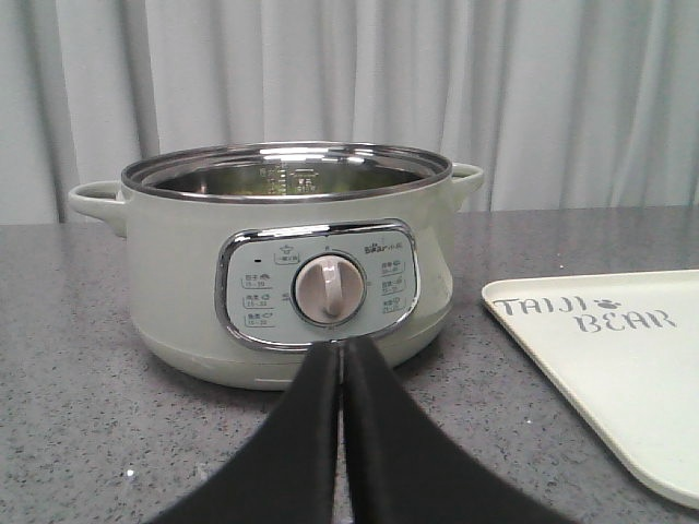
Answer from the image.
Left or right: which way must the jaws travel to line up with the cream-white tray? Right
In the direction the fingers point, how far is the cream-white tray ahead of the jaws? About 9.8 inches
